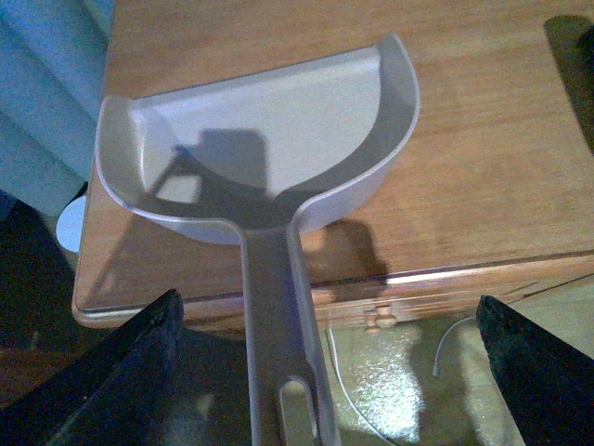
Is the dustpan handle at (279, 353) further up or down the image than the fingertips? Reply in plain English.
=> In the image, the dustpan handle at (279, 353) appears further down.
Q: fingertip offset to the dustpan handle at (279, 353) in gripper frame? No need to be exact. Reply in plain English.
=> To land the fingertips on the dustpan handle at (279, 353), translate the gripper 2cm left, 6cm down and 3cm forward.
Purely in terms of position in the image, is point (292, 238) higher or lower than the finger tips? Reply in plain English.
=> Point (292, 238) is higher in the image.
